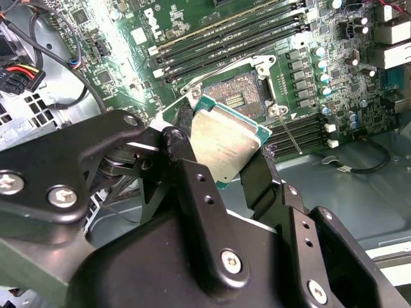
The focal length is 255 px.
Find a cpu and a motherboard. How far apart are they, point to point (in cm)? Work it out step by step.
Cpu: at (225, 144), depth ~ 14.8 cm
Motherboard: at (334, 84), depth ~ 26.2 cm
Offset in the image plane ~ 14.0 cm
Depth offset = 26.2 - 14.8 = 11.4 cm
Total distance = sqrt(offset in the image plane**2 + depth offset**2) = sqrt(14.0**2 + 11.4**2) = 18.1 cm
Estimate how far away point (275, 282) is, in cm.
7.3
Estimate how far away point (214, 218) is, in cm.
7.4
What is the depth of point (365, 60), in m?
0.250
